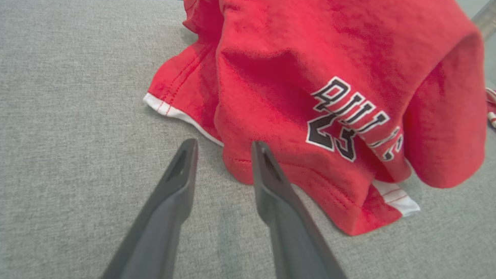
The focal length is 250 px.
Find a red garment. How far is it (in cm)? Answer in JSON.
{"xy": [330, 67], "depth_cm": 10.7}
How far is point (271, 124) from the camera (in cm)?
12.5
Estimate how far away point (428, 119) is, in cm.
10.9
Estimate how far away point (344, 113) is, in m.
0.11
